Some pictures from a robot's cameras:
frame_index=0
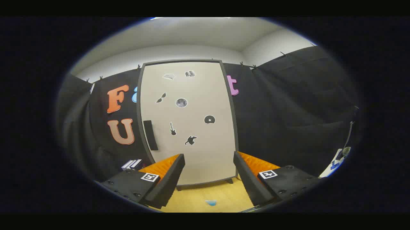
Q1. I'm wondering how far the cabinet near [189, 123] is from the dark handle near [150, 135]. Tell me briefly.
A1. Around 14.9 centimetres, point to point.

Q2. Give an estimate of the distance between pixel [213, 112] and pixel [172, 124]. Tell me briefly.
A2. 16.2 centimetres

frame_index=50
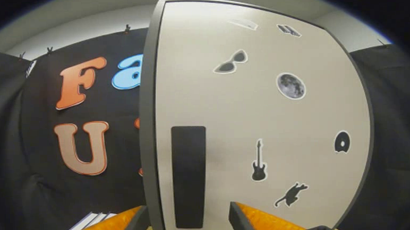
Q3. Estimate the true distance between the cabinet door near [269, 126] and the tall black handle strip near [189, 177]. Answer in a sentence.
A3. The distance is about 10.8 centimetres.

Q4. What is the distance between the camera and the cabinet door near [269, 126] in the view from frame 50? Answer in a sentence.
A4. It's 18.7 centimetres away.

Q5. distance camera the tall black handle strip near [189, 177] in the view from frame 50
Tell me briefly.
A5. Somewhere near 15.5 centimetres.

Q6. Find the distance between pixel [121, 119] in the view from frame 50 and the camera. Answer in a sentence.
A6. I'd say 67.2 centimetres.

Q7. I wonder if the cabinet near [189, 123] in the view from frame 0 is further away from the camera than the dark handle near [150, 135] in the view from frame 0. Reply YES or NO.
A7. YES.

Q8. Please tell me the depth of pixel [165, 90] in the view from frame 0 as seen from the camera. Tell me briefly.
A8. 35.6 centimetres, roughly.

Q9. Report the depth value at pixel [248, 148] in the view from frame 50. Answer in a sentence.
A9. It's 18.3 centimetres away.

